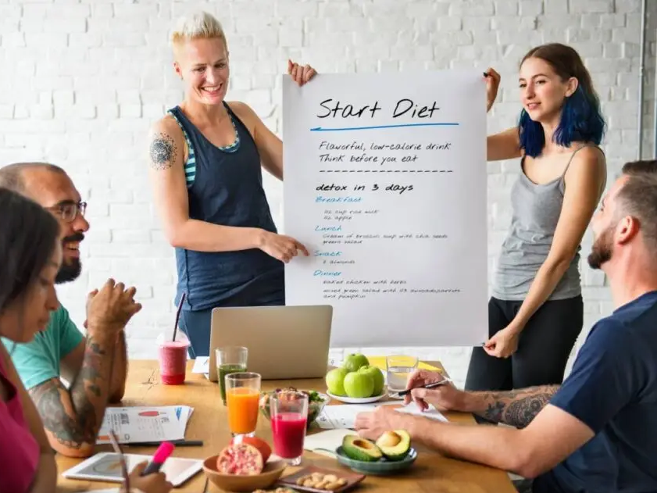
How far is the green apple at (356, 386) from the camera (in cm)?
218.2
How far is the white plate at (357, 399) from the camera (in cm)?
218.4
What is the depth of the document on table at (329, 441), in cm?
188.1
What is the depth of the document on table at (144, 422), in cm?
197.7
